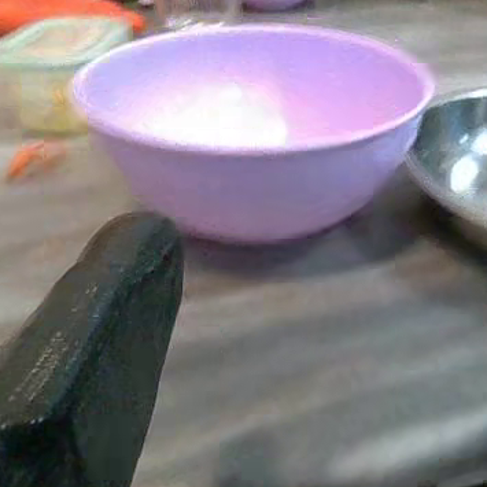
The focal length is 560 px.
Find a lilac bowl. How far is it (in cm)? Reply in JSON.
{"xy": [257, 133], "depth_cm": 27.8}
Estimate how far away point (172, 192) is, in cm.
20.4
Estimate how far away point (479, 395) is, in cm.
17.5
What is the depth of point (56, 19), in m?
0.350
